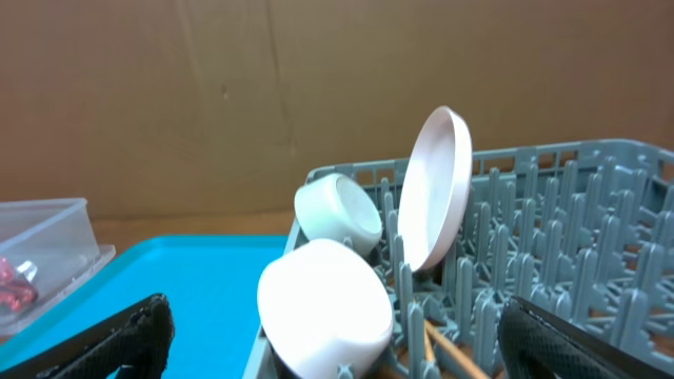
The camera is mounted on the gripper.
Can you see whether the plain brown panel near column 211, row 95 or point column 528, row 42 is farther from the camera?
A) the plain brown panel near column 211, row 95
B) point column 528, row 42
A
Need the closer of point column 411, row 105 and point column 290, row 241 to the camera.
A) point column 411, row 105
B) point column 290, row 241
B
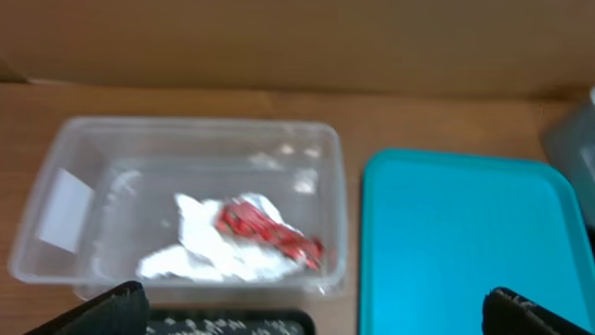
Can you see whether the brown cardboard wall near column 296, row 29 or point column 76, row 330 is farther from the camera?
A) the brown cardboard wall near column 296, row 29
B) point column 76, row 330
A
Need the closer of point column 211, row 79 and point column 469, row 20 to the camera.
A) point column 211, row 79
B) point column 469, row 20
B
